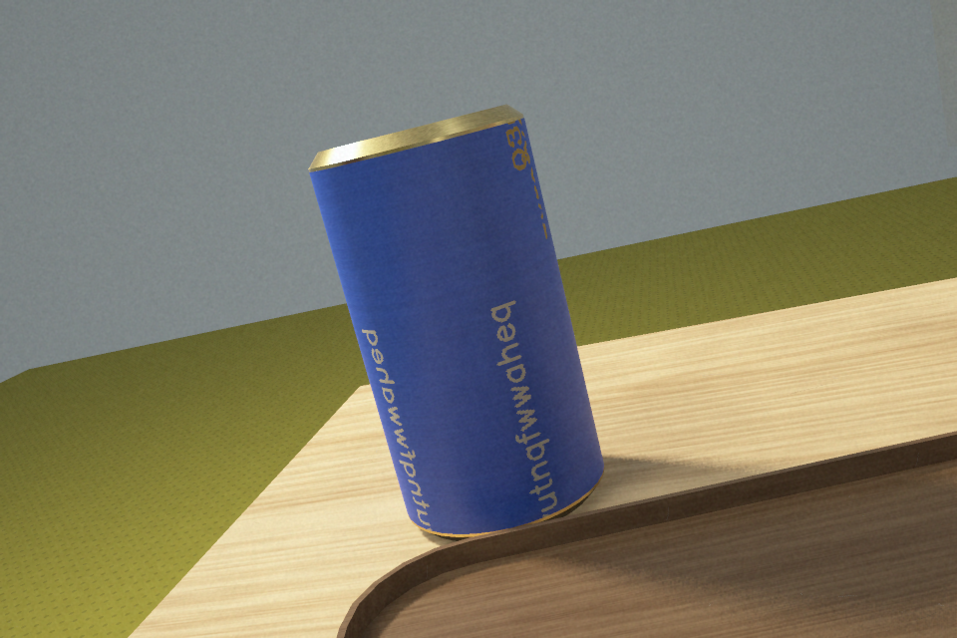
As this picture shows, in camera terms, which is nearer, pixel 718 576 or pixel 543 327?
pixel 718 576

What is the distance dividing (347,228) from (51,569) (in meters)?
2.437

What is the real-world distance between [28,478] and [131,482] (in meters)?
0.627

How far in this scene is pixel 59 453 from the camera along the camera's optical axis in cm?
345.3

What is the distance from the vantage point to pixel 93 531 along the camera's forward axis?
8.249 ft

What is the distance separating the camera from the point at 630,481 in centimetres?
27.8

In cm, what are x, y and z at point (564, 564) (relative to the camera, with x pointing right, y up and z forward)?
(2.3, -6.5, 23.4)

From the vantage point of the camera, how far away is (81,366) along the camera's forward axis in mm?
5284

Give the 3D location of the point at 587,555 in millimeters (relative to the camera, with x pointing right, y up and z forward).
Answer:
(29, -63, 235)

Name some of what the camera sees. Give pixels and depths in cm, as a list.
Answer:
- can (463, 322): 24.3 cm

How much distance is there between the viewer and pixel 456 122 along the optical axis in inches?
9.32

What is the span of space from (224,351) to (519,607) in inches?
181.57

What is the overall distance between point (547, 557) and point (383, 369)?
71mm

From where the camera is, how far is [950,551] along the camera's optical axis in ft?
0.650

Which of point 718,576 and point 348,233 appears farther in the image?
point 348,233

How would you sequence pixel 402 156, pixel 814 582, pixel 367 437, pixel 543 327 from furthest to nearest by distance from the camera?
pixel 367 437
pixel 543 327
pixel 402 156
pixel 814 582

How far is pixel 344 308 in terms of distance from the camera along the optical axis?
4.985 metres

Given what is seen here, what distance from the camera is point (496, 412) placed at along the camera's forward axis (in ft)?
0.818
